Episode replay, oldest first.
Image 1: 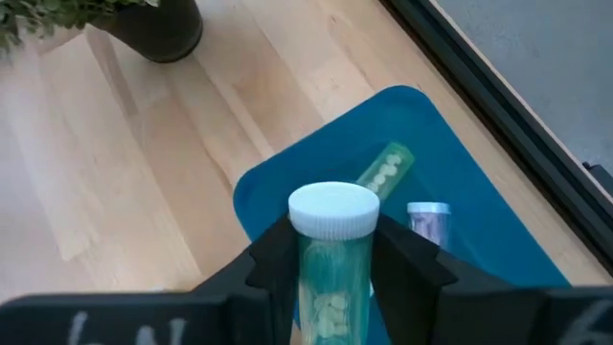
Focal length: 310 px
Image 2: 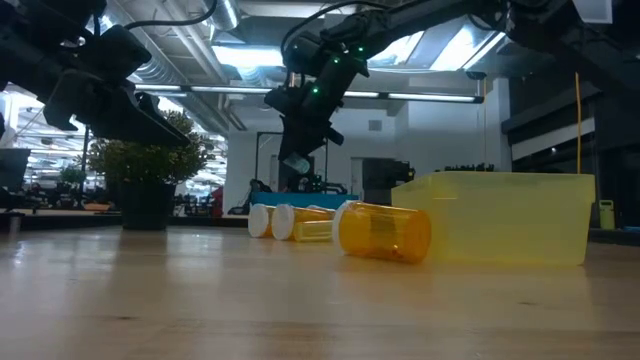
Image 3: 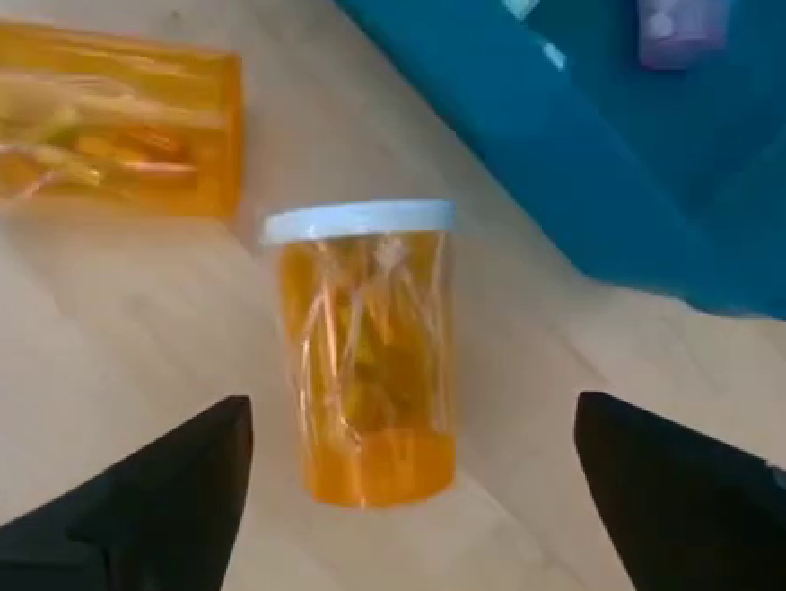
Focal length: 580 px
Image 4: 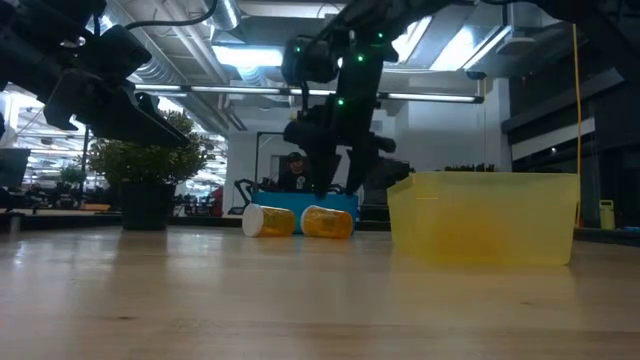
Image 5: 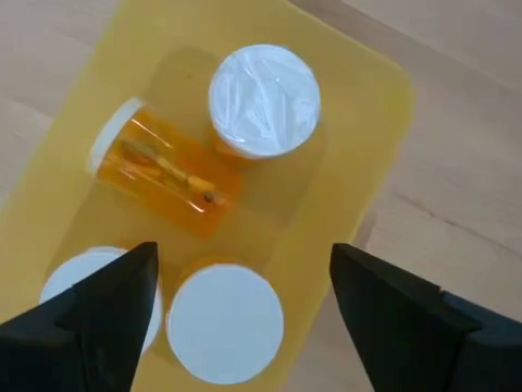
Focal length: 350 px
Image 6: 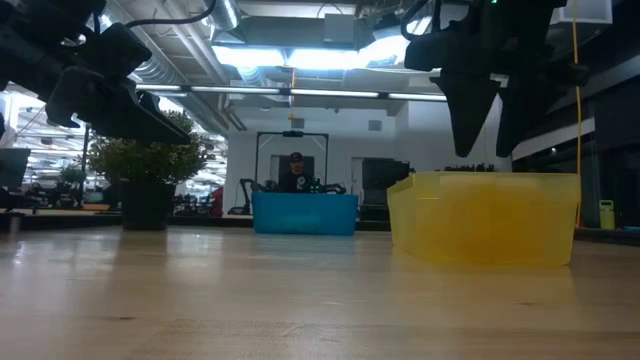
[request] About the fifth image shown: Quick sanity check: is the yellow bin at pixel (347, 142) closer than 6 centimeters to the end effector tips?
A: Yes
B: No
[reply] B
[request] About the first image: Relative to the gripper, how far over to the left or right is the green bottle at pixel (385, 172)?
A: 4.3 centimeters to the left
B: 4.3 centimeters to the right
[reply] B
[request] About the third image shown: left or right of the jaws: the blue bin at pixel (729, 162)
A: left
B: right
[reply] B
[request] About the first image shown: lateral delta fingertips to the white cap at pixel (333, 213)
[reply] 0.3 centimeters to the left
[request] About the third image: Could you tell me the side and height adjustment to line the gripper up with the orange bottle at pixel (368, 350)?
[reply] 1.1 centimeters to the left, 0.7 centimeters up
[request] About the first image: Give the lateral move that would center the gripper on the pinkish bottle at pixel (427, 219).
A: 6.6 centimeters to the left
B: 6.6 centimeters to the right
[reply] B
